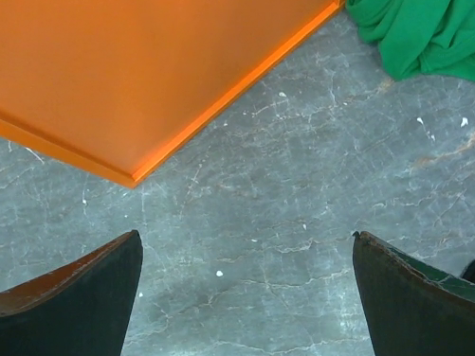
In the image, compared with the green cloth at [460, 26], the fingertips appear lower.
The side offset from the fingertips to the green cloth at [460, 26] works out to 213 millimetres to the right.
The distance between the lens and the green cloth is 365 millimetres.
